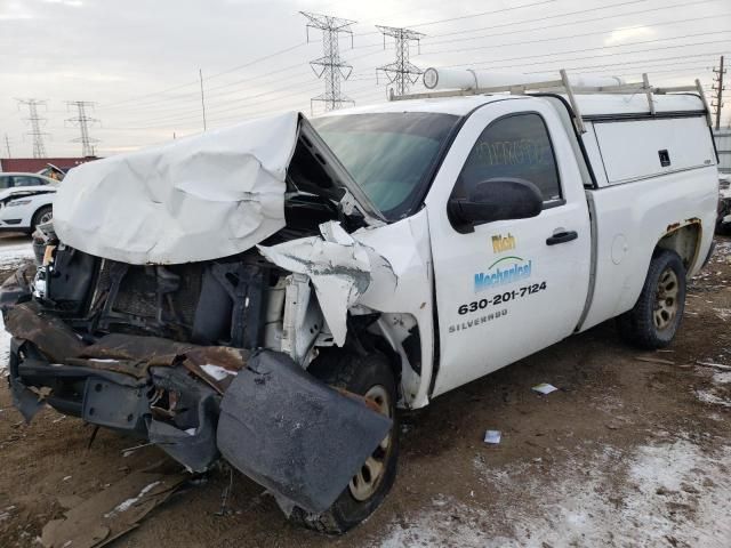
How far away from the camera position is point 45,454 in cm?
368

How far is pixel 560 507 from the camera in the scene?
3.11 meters

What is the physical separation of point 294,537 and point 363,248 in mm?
1372

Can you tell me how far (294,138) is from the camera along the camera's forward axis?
8.82 ft

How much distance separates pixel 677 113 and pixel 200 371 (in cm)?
480

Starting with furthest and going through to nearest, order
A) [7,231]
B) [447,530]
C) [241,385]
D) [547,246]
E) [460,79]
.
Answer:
[7,231]
[460,79]
[547,246]
[447,530]
[241,385]

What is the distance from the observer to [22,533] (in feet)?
9.58

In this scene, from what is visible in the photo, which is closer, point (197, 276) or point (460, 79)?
point (197, 276)

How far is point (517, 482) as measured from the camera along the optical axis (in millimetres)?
3350

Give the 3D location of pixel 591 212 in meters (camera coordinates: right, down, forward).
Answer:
(1.46, -0.40, 4.06)

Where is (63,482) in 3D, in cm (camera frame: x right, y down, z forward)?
(-163, 112, 337)

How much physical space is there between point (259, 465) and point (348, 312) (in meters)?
0.80

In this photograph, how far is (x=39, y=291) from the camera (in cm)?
330

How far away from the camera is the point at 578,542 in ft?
9.30

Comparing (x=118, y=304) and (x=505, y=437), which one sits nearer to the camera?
(x=118, y=304)

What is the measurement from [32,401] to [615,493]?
2950 mm

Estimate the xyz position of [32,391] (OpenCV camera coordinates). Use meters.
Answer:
(-1.60, 0.56, 3.02)

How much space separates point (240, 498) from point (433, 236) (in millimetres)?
1649

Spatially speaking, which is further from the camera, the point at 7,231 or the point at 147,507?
the point at 7,231

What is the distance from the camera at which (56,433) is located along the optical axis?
398 centimetres

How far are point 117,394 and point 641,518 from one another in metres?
2.49

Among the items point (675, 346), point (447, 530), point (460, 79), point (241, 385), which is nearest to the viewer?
point (241, 385)

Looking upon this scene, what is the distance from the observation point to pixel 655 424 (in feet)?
13.3
